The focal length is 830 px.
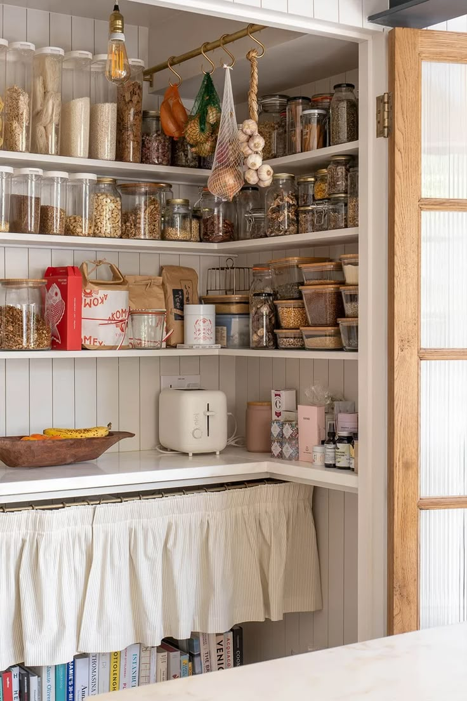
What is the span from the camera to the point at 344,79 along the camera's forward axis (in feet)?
10.1

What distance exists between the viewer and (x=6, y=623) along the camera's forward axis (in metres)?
2.60

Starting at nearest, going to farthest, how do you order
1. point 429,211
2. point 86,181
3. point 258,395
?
point 429,211
point 86,181
point 258,395

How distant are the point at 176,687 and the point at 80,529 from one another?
1.58 metres

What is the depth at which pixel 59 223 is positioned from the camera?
9.74ft

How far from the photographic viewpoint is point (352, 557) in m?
3.07

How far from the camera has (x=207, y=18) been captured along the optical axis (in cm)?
313

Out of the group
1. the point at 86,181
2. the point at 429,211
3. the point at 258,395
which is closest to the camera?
the point at 429,211

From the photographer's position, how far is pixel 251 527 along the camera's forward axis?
304cm

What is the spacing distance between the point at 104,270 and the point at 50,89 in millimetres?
742

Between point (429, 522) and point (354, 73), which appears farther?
point (354, 73)

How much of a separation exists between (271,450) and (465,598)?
2.99 ft

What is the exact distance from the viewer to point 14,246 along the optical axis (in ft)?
10.2

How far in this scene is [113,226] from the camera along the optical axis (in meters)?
3.09

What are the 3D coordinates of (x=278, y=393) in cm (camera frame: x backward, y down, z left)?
(-320, 17, -17)

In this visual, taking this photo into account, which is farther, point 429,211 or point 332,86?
point 332,86

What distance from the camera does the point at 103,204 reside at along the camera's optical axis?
10.1 ft

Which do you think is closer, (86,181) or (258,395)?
(86,181)

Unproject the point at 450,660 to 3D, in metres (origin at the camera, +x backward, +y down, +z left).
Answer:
(-1.27, 0.48, -0.34)

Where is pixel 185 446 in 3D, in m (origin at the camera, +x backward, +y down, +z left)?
(-3.16, 0.37, 0.18)

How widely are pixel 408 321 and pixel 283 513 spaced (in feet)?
3.24

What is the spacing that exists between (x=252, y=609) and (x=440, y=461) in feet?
3.09

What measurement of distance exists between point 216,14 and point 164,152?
919mm
